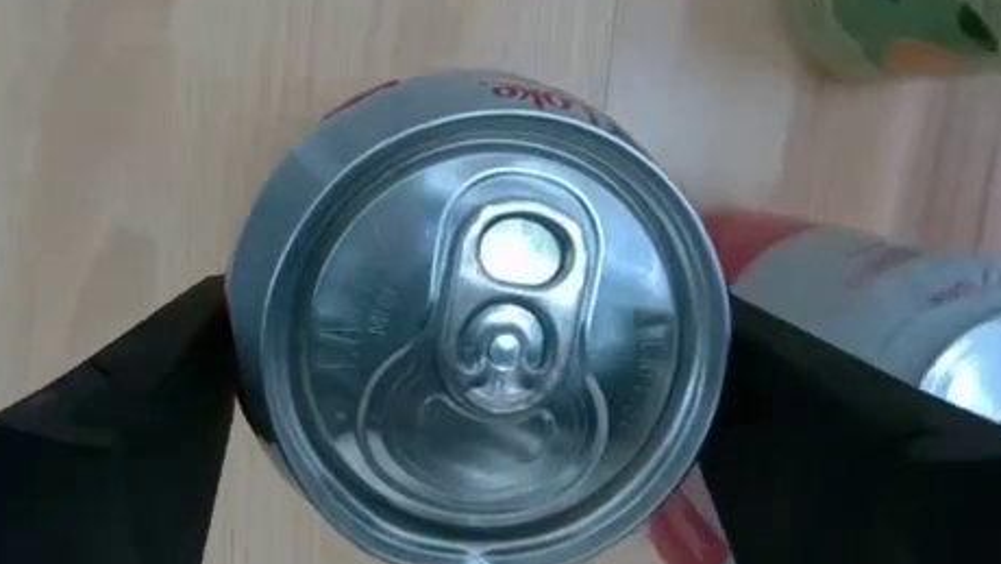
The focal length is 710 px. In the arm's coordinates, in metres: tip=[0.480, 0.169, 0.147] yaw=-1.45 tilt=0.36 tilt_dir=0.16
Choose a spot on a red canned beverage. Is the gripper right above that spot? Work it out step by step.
Red canned beverage: at (958, 321)
Where the gripper would land: (466, 312)
Offset right in the image ≈ 0.099 m
Offset up in the image ≈ -0.007 m
Image right, in the arm's axes = (cos(yaw), sin(yaw)) = (cos(-1.45), sin(-1.45)) = (0.121, -0.993)
Image up, in the arm's axes = (-sin(yaw), cos(yaw)) = (0.993, 0.121)
Move = offset right × image right + offset up × image up = 0.099 × (0.121, -0.993) + (-0.007) × (0.993, 0.121) = (0.005, -0.099) m
Target = tip + move = (0.480, 0.169) + (0.005, -0.099) = (0.485, 0.070) m
Length of the move = √(0.005² + (-0.099)²) = 0.099 m
Lined up (within 0.02 m)? 0.099 ≥ 0.02, so no
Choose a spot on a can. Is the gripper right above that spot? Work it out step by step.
Can: at (479, 295)
Where the gripper would land: (466, 312)
Offset right in the image ≈ 0.000 m
Offset up in the image ≈ 0.006 m
Image right, in the arm's axes = (cos(yaw), sin(yaw)) = (cos(-1.45), sin(-1.45)) = (0.121, -0.993)
Image up, in the arm's axes = (-sin(yaw), cos(yaw)) = (0.993, 0.121)
Move = offset right × image right + offset up × image up = 0.000 × (0.121, -0.993) + 0.006 × (0.993, 0.121) = (0.006, 0.001) m
Target = tip + move = (0.480, 0.169) + (0.006, 0.001) = (0.486, 0.170) m
Length of the move = √(0.006² + 0.001²) = 0.006 m
Lined up (within 0.02 m)? 0.006 < 0.02, so yes
